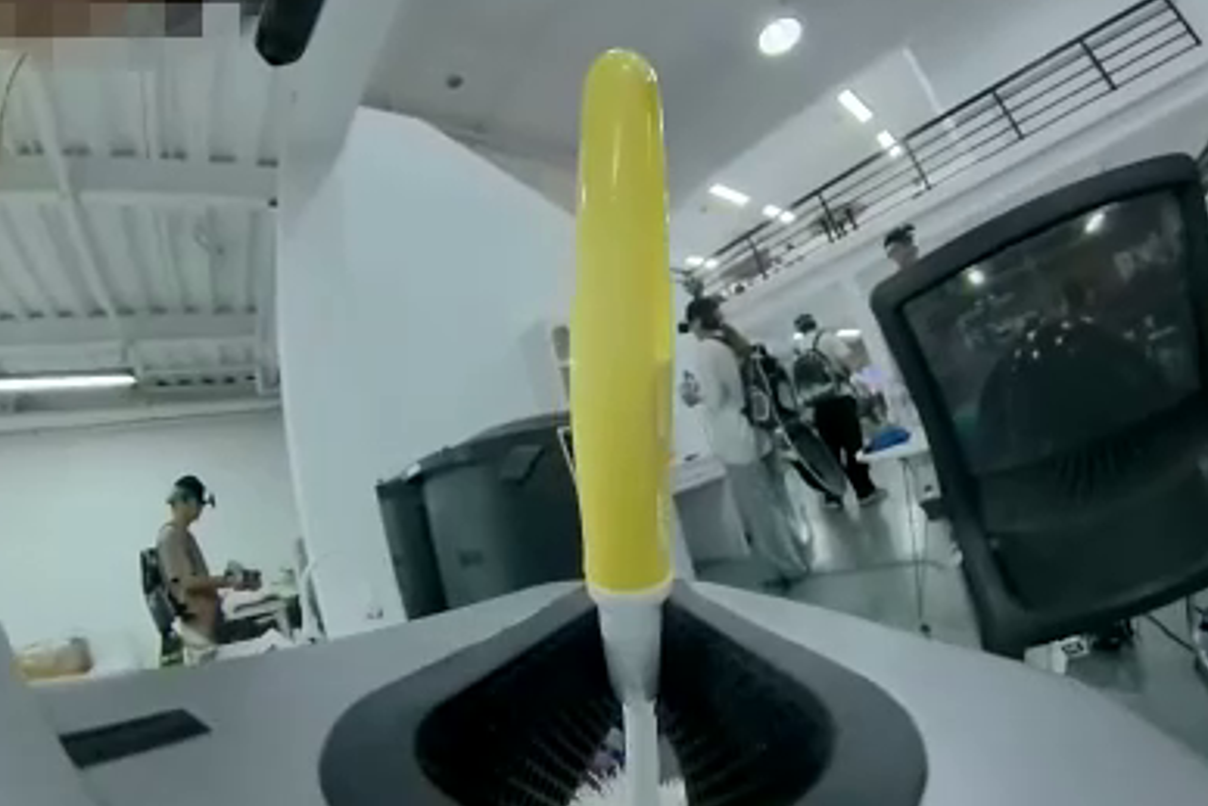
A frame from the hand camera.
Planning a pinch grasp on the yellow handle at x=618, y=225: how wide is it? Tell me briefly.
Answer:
That'd be about 0.017 metres.
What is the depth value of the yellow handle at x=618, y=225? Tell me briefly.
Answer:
Around 0.081 metres.
